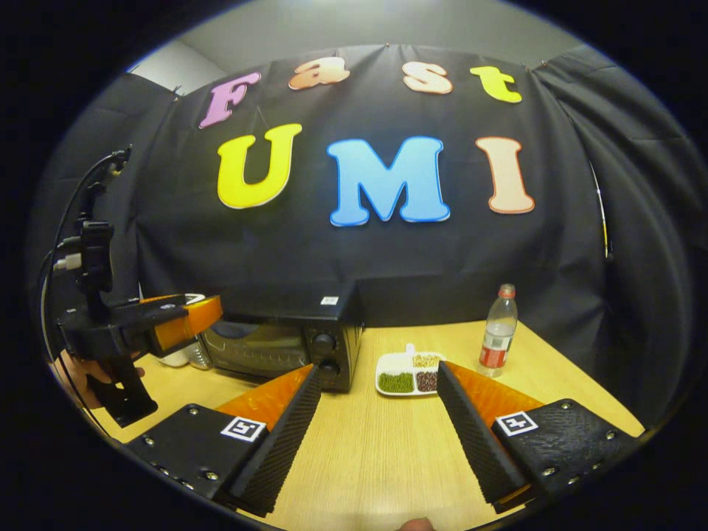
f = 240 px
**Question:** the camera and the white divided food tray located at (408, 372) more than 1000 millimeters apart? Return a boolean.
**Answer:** false

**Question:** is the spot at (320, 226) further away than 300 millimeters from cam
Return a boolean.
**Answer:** true

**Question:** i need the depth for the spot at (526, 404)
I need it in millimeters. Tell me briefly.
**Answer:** The camera is 67 millimeters from the spot at (526, 404).

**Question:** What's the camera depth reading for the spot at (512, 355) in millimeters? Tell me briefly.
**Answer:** The camera is 413 millimeters from the spot at (512, 355).

